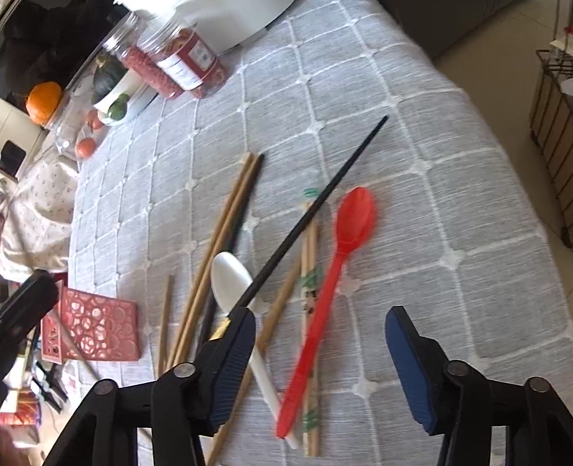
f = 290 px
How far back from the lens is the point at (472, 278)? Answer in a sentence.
It's 0.151 meters away.

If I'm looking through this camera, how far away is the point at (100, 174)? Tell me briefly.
About 0.422 meters.

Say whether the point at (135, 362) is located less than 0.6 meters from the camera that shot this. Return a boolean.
true

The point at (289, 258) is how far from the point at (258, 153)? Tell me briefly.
Just about 0.107 meters.

